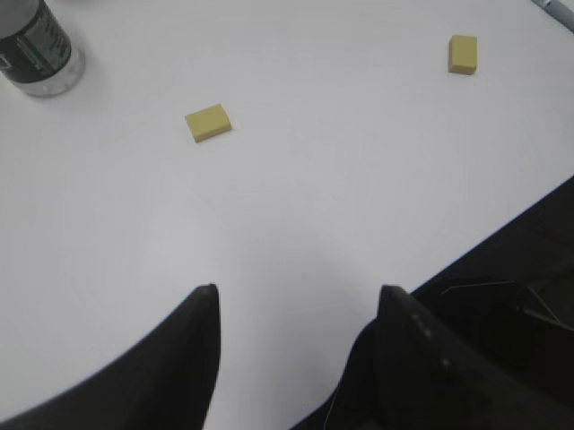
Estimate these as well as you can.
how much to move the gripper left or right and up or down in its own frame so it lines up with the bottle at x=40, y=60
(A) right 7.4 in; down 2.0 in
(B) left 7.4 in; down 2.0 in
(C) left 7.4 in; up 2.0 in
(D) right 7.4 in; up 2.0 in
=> (C) left 7.4 in; up 2.0 in
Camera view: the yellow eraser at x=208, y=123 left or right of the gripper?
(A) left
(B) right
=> (A) left
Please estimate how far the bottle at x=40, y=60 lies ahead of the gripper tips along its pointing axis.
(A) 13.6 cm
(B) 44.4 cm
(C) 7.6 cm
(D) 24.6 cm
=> (D) 24.6 cm
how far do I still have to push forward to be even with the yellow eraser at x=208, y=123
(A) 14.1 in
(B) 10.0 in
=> (B) 10.0 in
